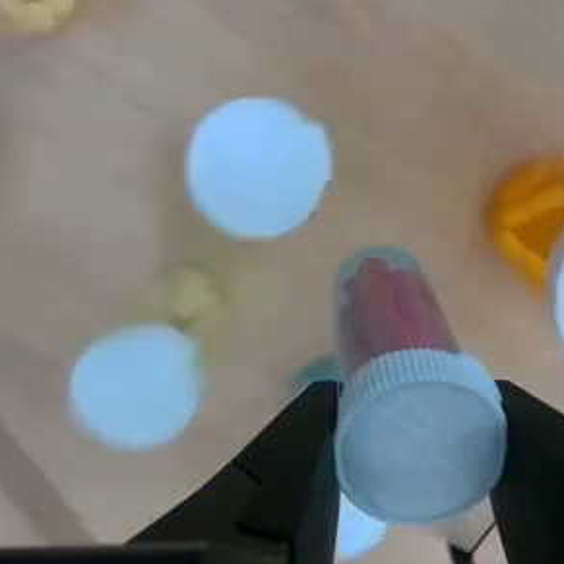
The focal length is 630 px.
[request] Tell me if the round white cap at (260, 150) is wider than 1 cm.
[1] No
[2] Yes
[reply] 2
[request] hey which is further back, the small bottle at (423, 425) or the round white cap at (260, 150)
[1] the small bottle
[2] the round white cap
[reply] 2
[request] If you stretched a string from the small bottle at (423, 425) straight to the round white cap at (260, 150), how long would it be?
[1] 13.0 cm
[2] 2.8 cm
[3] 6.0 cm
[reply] 3
